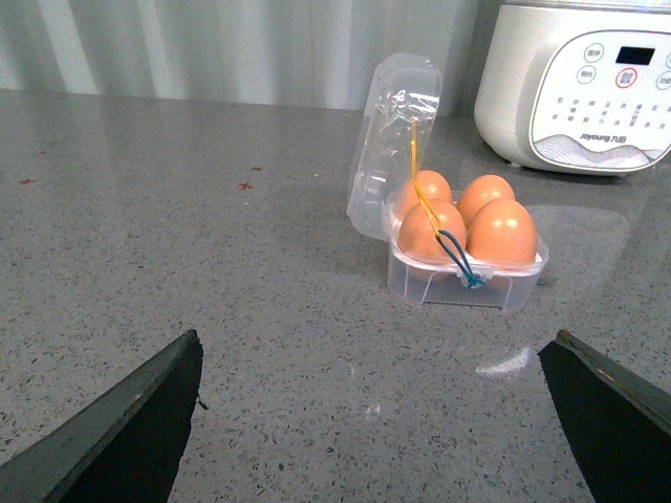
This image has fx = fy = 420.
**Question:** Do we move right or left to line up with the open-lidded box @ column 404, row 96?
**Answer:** right

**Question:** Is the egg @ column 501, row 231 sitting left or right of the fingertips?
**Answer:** right

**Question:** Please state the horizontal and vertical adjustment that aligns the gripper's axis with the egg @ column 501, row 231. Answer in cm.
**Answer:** right: 9.1 centimeters, down: 4.1 centimeters

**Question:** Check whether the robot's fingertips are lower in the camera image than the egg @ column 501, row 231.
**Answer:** yes

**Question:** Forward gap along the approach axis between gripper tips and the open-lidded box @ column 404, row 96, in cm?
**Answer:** 17.4 centimeters

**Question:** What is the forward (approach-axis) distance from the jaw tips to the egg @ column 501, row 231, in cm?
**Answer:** 14.7 centimeters

